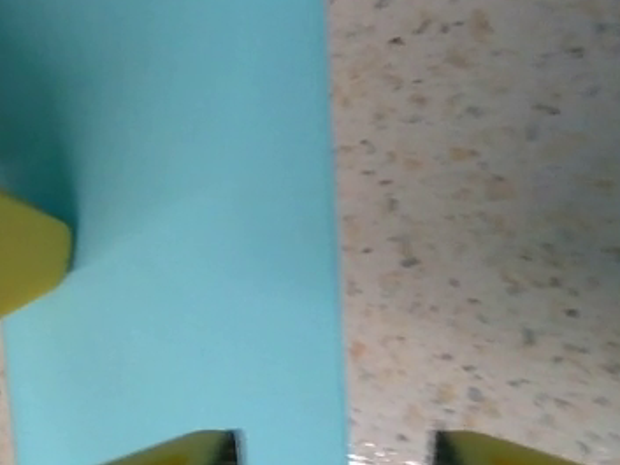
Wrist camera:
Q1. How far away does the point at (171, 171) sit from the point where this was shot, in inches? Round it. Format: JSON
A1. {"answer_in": 6}

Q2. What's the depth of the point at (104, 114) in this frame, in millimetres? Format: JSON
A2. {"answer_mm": 174}

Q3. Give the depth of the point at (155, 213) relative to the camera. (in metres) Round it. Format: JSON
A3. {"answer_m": 0.17}

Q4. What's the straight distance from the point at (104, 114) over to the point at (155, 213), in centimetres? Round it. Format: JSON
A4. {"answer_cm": 3}

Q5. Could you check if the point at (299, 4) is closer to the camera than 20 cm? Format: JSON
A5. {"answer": true}

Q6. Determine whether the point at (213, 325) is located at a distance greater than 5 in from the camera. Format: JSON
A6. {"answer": true}

